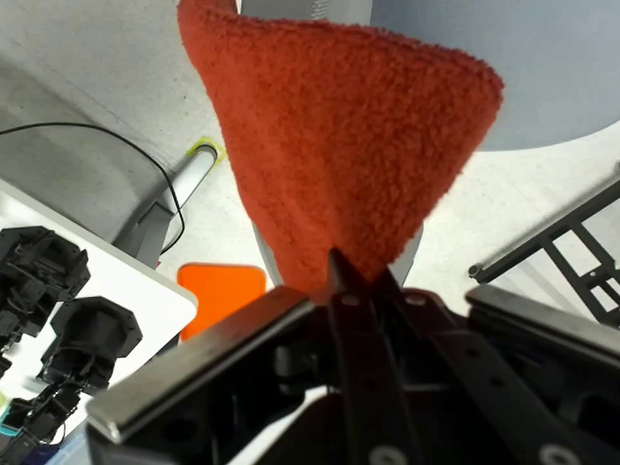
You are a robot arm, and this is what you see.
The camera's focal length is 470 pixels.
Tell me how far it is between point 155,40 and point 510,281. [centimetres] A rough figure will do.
Somewhere around 139 cm.
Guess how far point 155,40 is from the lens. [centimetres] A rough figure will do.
Somewhere near 119 cm.
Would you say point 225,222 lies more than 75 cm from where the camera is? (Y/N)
Y
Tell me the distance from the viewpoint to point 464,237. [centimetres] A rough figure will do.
I'd say 161 cm.
